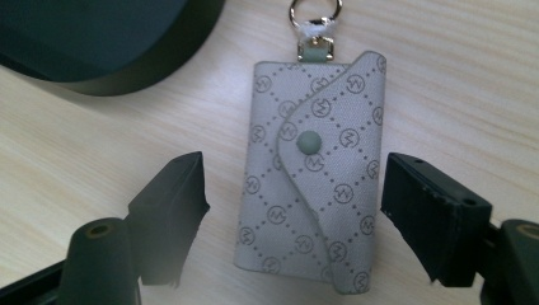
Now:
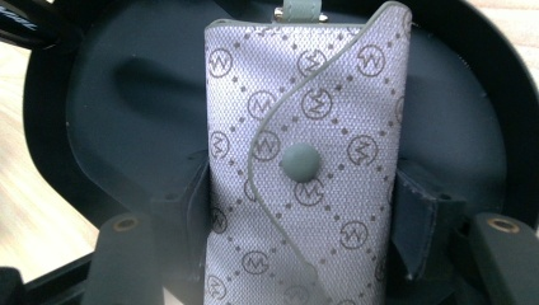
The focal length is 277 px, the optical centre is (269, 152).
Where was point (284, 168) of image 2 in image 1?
moved
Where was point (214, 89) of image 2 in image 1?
moved
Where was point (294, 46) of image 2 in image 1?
moved
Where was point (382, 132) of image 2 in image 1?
moved
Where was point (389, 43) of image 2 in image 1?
moved
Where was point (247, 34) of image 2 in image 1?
moved
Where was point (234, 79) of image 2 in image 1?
moved
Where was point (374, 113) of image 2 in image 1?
moved
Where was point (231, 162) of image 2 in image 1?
moved
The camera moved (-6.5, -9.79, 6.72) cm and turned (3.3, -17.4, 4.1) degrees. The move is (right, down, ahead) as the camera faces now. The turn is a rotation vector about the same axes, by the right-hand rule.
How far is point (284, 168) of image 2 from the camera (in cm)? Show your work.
Same point in image 1: it moved, so can't triangulate
Depth ≈ 7.6 cm
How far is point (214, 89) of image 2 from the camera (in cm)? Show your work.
Same point in image 1: it moved, so can't triangulate
Depth ≈ 7.9 cm
